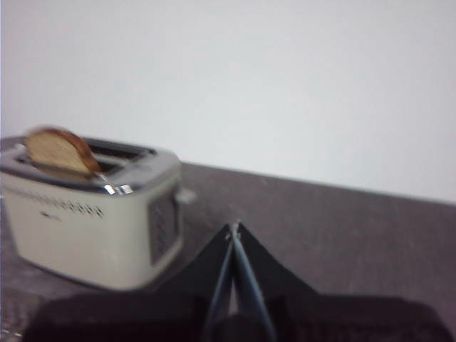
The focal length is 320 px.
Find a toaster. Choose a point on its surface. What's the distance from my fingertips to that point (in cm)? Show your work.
Where the fingertips would meet: at (236, 247), depth ≈ 12.3 cm
Toaster: at (89, 214), depth ≈ 39.8 cm
Forward = object depth − fingertip depth = 39.8 − 12.3 = 27.5 cm
Right of the fingertips ≈ -17.9 cm
Down from the fingertips ≈ 2.6 cm
Straight-line distance = √(forward² + right² + down²) = √(27.5² + (-17.9)² + 2.6²) = 32.9 cm
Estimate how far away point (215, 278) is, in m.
0.09
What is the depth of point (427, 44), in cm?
63.8
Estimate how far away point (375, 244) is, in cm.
58.3
